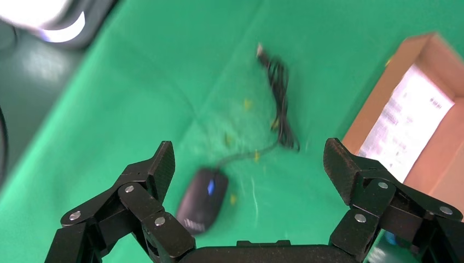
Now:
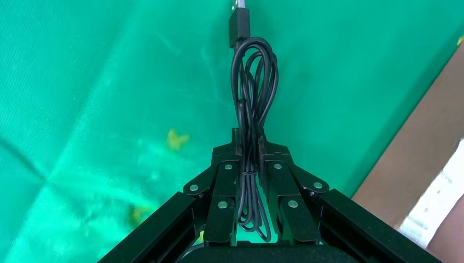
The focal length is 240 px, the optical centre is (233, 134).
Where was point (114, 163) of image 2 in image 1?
[223, 110]
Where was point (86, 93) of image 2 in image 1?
[218, 77]
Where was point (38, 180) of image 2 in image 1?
[193, 115]
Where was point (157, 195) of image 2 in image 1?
[238, 130]
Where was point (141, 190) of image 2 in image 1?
[232, 126]
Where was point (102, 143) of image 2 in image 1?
[220, 99]
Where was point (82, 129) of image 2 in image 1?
[214, 92]
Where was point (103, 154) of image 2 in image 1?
[219, 105]
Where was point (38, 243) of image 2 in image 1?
[185, 144]
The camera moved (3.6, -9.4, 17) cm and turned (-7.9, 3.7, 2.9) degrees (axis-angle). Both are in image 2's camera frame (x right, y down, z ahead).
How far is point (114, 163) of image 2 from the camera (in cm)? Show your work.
Same point in image 1: (223, 110)
Lens distortion: small
Corrected for the turn = (223, 110) rotated by (7.9, -3.7, -2.9) degrees = (205, 77)
Shift in x = 205 − 114 = 91 px
Pixels from centre = 205 − 233 = -28 px
Depth = (focal length × move right − pixels from centre × move ahead) ÷ shift = (240 × 3.6 − (-28) × 17) ÷ 91 = (864 − (-476)) ÷ 91 = 1340 ÷ 91 = 14.7 cm
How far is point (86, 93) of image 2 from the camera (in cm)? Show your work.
Same point in image 1: (218, 77)
Lens distortion: small
Corrected for the turn = (218, 77) rotated by (7.9, -3.7, -2.9) degrees = (197, 41)
Shift in x = 197 − 86 = 111 px
Pixels from centre = 197 − 233 = -36 px
Depth = (focal length × move right − pixels from centre × move ahead) ÷ shift = (240 × 3.6 − (-36) × 17) ÷ 111 = (864 − (-612)) ÷ 111 = 1476 ÷ 111 = 13.3 cm
